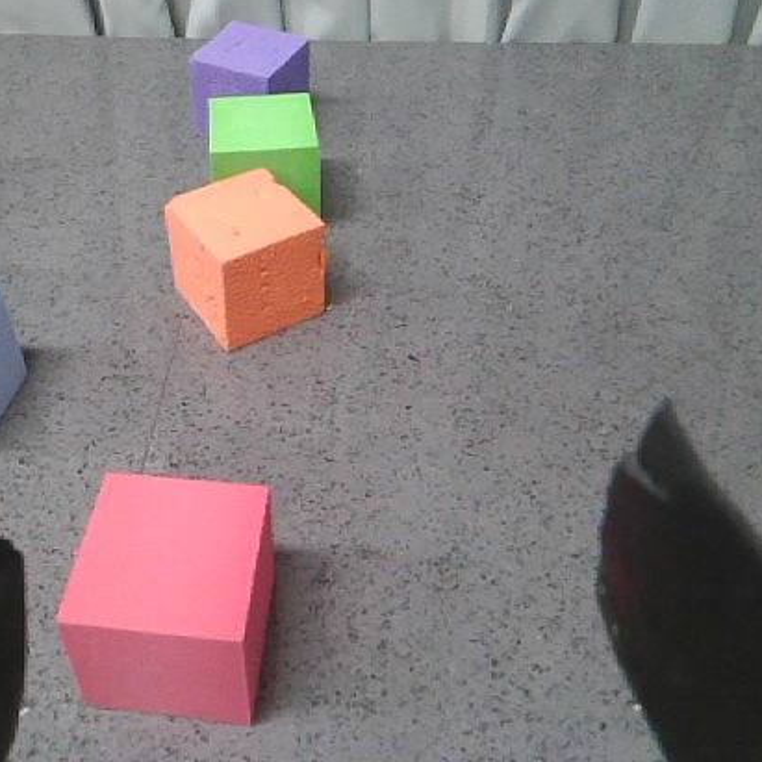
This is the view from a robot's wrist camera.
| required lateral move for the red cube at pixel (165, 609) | left |
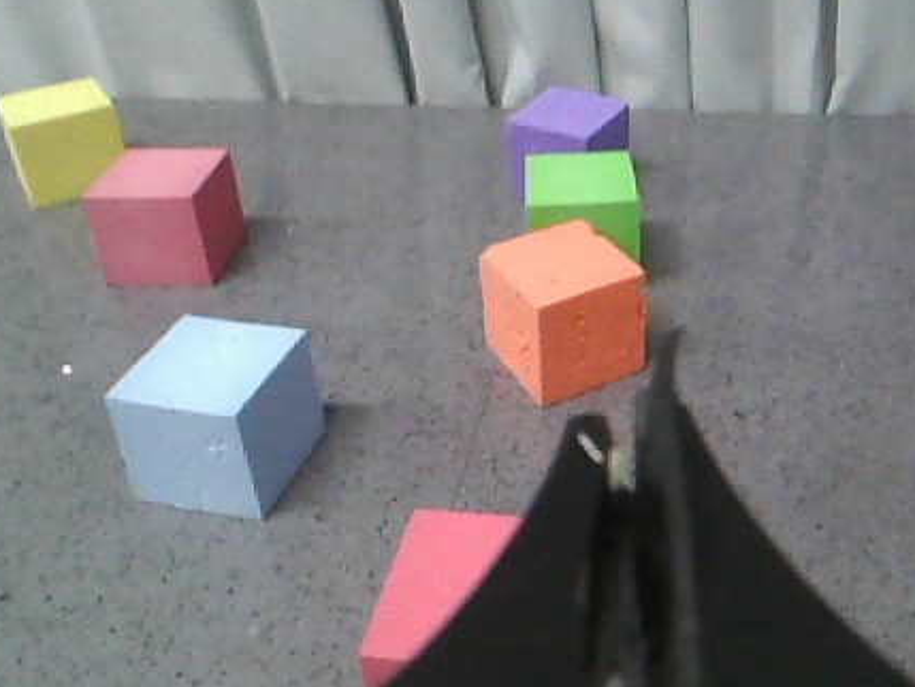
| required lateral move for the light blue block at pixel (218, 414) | left |
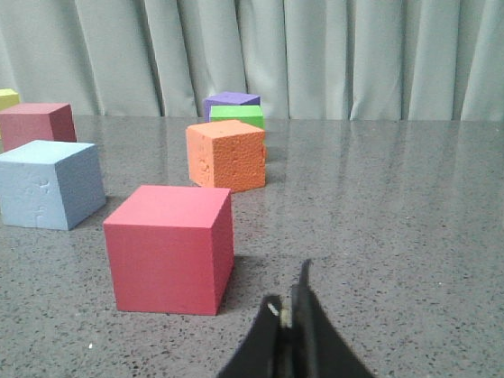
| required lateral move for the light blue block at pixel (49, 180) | left |
